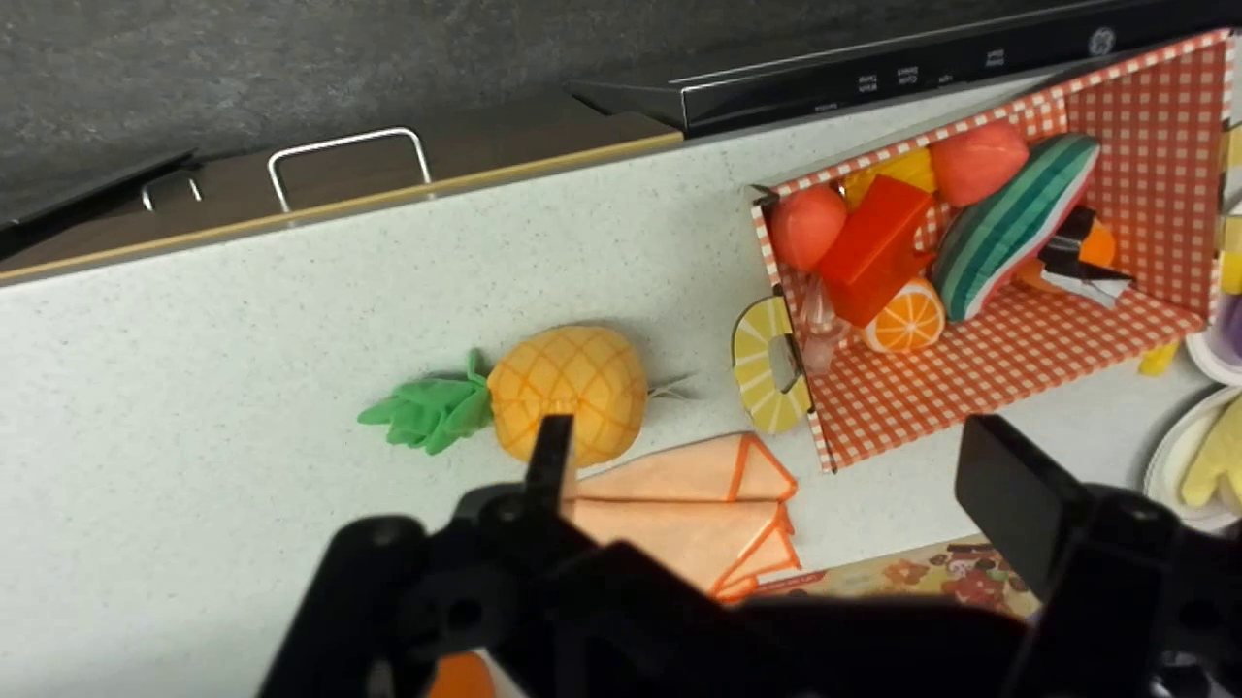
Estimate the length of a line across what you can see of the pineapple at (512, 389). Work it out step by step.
True size: about 14.1 cm
Endpoints: (414, 381), (645, 402)
Size in pixels = sqrt((645 - 414)^2 + (402 - 381)^2) = 232 px
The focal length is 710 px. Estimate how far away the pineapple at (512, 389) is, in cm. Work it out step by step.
Distance = focal length * true size / size in pixels = 710 * 14.1 / 232 = 43.2 cm
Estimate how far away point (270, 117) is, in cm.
115.6
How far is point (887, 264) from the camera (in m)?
0.41
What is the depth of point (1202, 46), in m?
0.36
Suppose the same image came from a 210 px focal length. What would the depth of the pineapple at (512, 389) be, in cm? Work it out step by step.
Distance = focal length * true size / size in pixels = 210 * 14.1 / 232 = 12.8 cm
